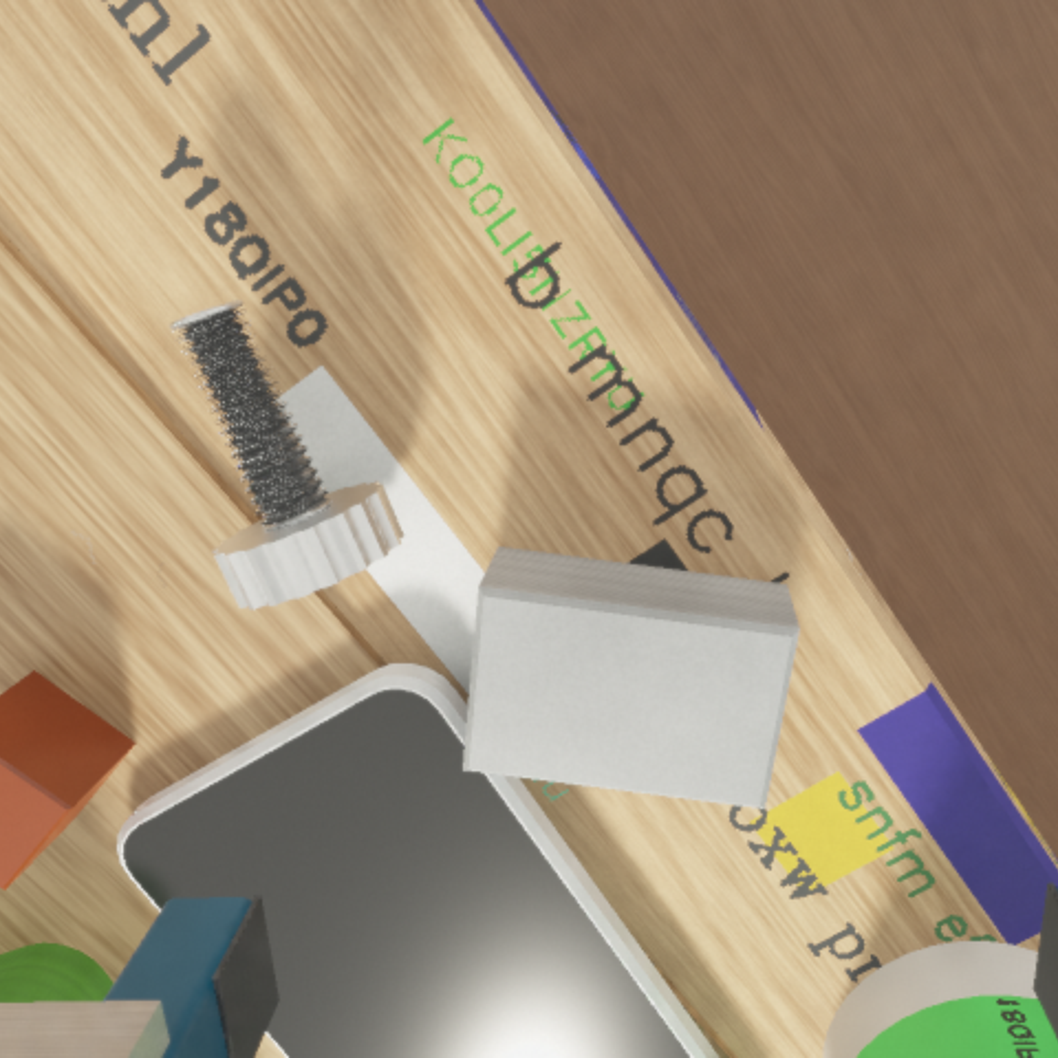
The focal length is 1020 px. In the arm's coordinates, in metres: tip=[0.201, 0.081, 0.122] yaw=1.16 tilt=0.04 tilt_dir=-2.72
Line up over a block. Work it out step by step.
Block: pixel (629, 677)
Where the gripper would land: (659, 767)
Offset right in the image ≈ -0.005 m
Offset up in the image ≈ 0.016 m
Image right, in the arm's axes = (cos(yaw), sin(yaw)) = (cos(1.16), sin(1.16)) = (0.399, 0.917)
Image up, in the arm's axes = (-sin(yaw), cos(yaw)) = (-0.917, 0.399)
Move = offset right × image right + offset up × image up = -0.005 × (0.399, 0.917) + 0.016 × (-0.917, 0.399) = (-0.017, 0.002) m
New position = tip + move = (0.201, 0.081) + (-0.017, 0.002) = (0.184, 0.083) m
Distance to move = √((-0.017)² + 0.002²) = 0.017 m
Lined up before the move (within 0.02 m)? 0.017 < 0.02, so yes
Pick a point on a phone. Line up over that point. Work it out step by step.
Phone: pixel (406, 889)
Where the gripper would land: (659, 767)
Offset right in the image ≈ -0.050 m
Offset up in the image ≈ -0.034 m
Image right, in the arm's axes = (cos(yaw), sin(yaw)) = (cos(1.16), sin(1.16)) = (0.399, 0.917)
Image up, in the arm's axes = (-sin(yaw), cos(yaw)) = (-0.917, 0.399)
Move = offset right × image right + offset up × image up = -0.050 × (0.399, 0.917) + (-0.034) × (-0.917, 0.399) = (0.011, -0.059) m
New position = tip + move = (0.201, 0.081) + (0.011, -0.059) = (0.212, 0.022) m
Distance to move = √(0.011² + (-0.059)²) = 0.060 m
Lined up before the move (within 0.02 m)? 0.060 ≥ 0.02, so no
